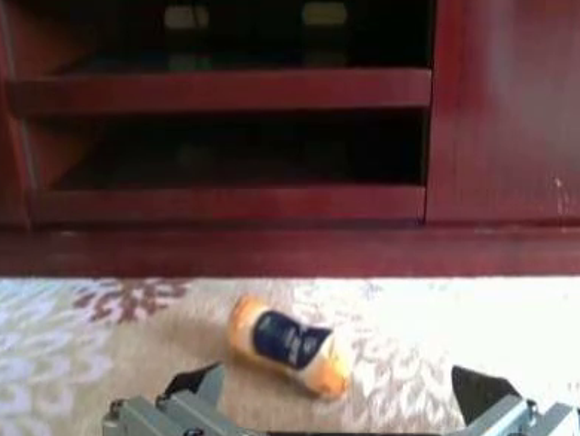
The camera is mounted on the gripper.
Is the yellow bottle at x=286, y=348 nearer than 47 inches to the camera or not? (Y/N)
Y
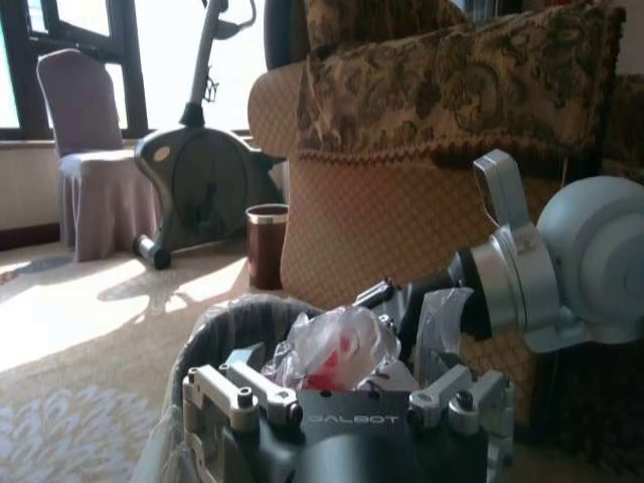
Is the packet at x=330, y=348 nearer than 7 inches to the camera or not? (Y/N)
N
